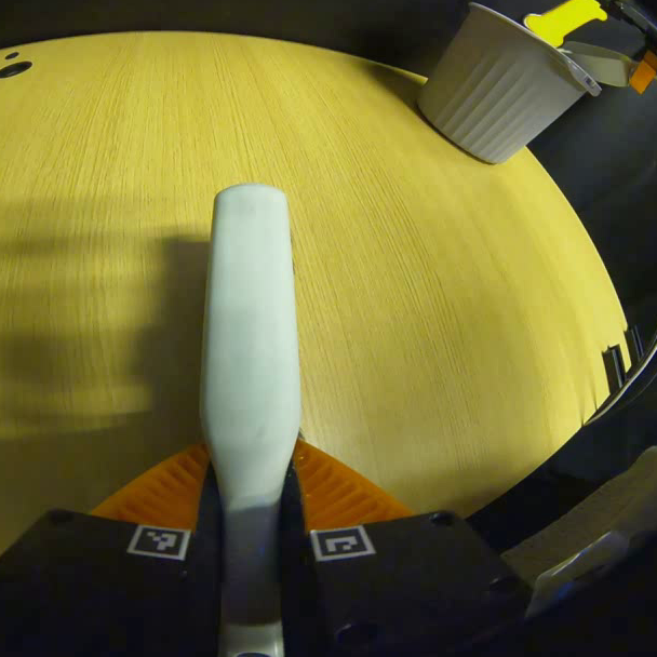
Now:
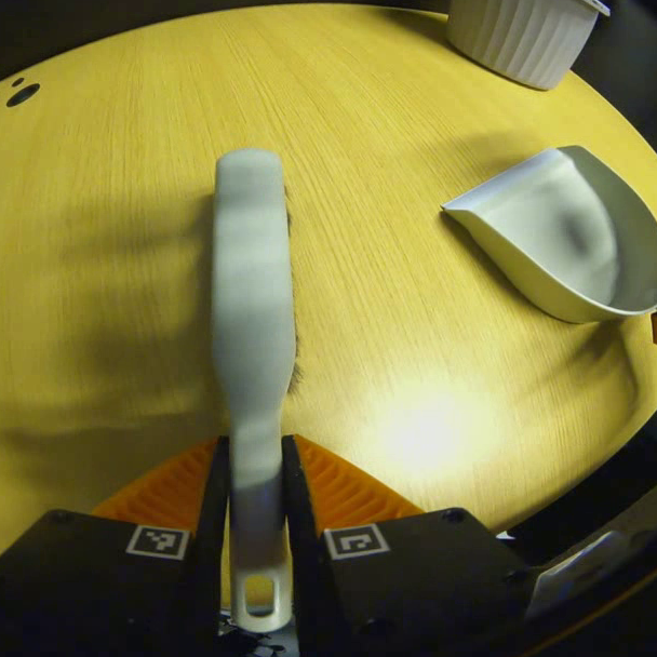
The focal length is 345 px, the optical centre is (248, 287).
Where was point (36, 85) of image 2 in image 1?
[28, 63]
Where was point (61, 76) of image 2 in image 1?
[54, 60]
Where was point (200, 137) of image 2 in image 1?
[173, 152]
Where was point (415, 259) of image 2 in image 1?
[345, 295]
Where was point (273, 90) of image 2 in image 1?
[248, 122]
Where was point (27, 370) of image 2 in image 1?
out of view
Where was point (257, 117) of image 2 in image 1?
[229, 144]
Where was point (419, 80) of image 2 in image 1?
[379, 138]
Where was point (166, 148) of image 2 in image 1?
[139, 155]
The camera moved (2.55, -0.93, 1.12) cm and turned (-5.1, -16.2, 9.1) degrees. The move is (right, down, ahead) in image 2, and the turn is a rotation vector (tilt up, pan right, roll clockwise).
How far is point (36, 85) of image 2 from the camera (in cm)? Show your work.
Match in image 1: (28, 63)
Lens distortion: too large to triangulate
Depth: about 28.6 cm
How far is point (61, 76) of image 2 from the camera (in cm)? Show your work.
Match in image 1: (54, 60)
Lens distortion: too large to triangulate
Depth: about 28.5 cm
